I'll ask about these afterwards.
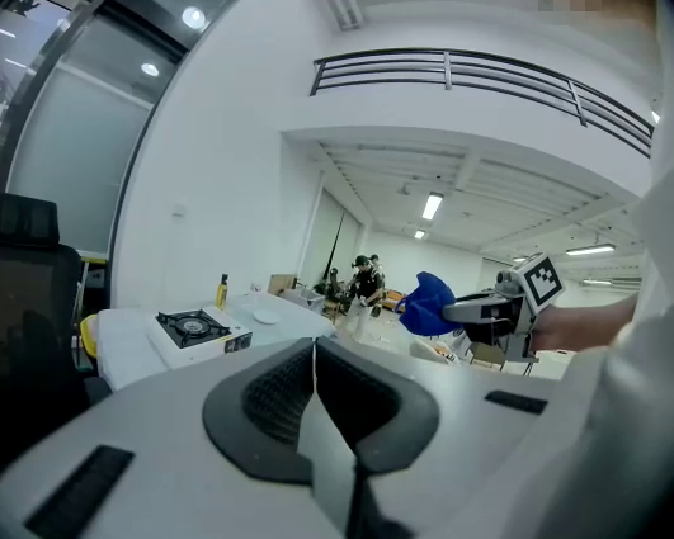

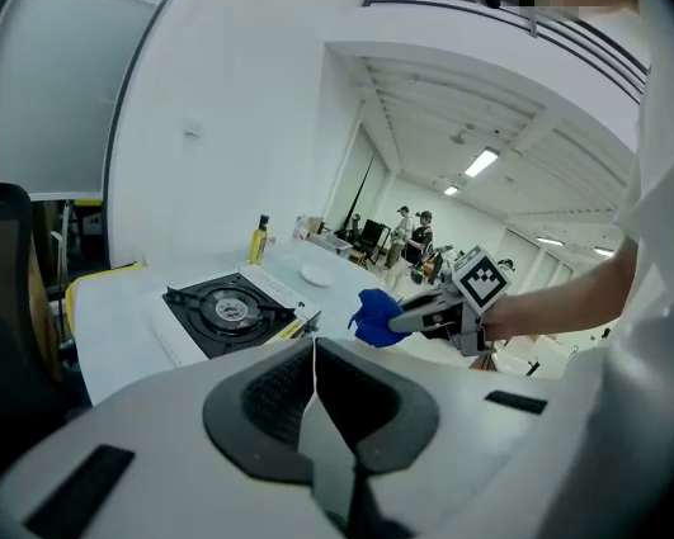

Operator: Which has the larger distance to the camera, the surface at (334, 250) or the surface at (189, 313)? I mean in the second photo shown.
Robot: The surface at (334, 250)
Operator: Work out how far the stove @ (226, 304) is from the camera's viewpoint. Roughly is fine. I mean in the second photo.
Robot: 0.4 m
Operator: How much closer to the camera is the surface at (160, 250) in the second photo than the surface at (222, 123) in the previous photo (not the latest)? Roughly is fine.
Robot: 0.3 m
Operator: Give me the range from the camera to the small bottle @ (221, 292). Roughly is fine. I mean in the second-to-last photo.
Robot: 0.9 m
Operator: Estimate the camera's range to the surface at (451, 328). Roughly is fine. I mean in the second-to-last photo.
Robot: 0.3 m
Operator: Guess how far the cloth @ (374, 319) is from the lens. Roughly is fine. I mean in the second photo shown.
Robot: 0.3 m
